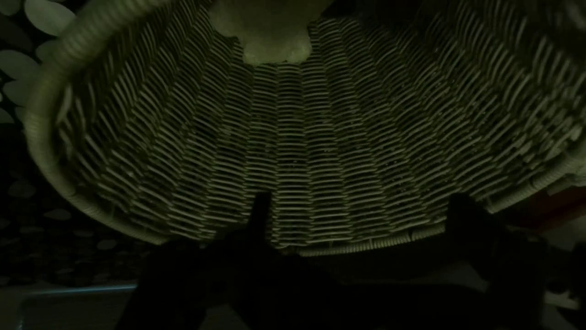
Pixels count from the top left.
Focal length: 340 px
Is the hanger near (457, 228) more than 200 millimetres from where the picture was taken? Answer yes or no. not found
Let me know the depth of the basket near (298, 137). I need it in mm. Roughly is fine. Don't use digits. three hundred thirty-seven millimetres
